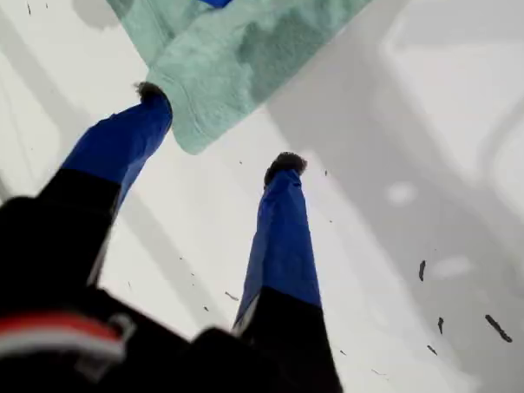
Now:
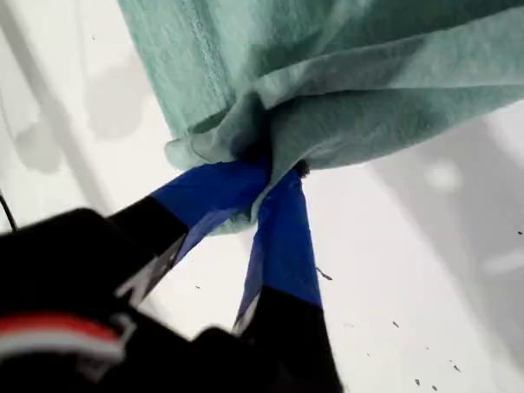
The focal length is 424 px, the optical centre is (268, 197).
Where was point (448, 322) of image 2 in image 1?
[327, 294]
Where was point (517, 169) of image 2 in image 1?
[312, 150]
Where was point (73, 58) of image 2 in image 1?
[15, 151]
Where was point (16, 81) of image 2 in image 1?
out of view
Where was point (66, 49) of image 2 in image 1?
[9, 146]
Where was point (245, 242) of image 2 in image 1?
[171, 270]
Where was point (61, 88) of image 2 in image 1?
[12, 177]
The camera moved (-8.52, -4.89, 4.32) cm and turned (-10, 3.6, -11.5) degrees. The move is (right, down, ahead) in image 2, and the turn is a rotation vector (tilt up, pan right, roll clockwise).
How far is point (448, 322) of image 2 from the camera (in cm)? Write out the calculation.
Same point in image 1: (327, 294)
Lens distortion: small
With the camera's turn undone = (327, 294) rotated by (10, -3.6, 11.5) degrees = (286, 225)
Disparity in x = 286 − 448 = -162 px
Pixels from centre = 286 − 268 = 18 px
Depth = (focal length × move right − pixels from centre × move ahead) ÷ disparity = (424 × (-8.52) − 18 × 4.32) ÷ (-162) = (-3612.48 − 77.76) ÷ (-162) = -3690.24 ÷ (-162) = 22.8 cm
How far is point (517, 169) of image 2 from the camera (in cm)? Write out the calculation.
Same point in image 1: (312, 150)
Lens distortion: small
With the camera's turn undone = (312, 150) rotated by (10, -3.6, 11.5) degrees = (303, 81)
Disparity in x = 303 − 517 = -214 px
Pixels from centre = 303 − 268 = 35 px
Depth = (focal length × move right − pixels from centre × move ahead) ÷ disparity = (424 × (-8.52) − 35 × 4.32) ÷ (-214) = (-3612.48 − 151.2) ÷ (-214) = -3763.68 ÷ (-214) = 17.6 cm
